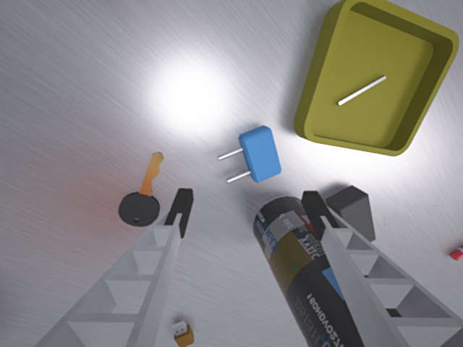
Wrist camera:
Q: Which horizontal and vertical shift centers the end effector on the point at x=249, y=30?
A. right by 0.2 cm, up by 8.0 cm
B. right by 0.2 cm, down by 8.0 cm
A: A. right by 0.2 cm, up by 8.0 cm
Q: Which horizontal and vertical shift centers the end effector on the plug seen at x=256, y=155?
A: Right by 0.8 cm, up by 0.8 cm
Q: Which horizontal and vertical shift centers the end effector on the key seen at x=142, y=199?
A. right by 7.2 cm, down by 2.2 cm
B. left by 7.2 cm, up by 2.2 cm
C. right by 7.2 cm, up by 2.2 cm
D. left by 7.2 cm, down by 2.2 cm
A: D. left by 7.2 cm, down by 2.2 cm
